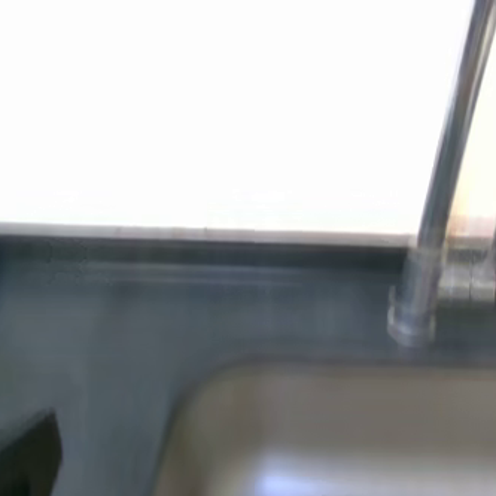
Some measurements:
which way to nudge the arm for the faucet @ (444, 194), left or right
Right!
What's the approach distance from the fingertips to the faucet @ (444, 194)? Report lengths in centimeters.
Roughly 33.9 cm ahead of the tips.
